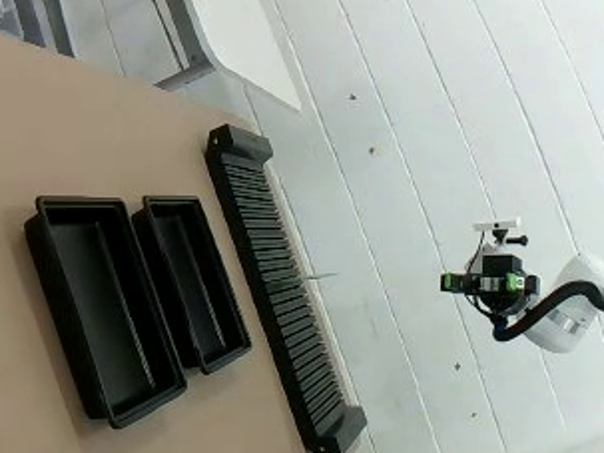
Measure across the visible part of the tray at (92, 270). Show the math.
Physical size ≈ 18.9 cm
Edge pixels: (67, 199), (142, 416)
Size in the image = √((142 − 67)² + (416 − 199)²) = 230 px
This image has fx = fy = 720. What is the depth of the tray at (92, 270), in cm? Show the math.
Depth = focal length × physical size ÷ size in the image = 720 × 18.9 ÷ 230 = 59.2 cm
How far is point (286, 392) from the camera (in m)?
0.956
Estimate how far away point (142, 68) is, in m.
2.436
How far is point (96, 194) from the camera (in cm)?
68.3
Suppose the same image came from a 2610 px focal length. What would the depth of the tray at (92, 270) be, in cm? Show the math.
Depth = focal length × physical size ÷ size in the image = 2610 × 18.9 ÷ 230 = 214.5 cm
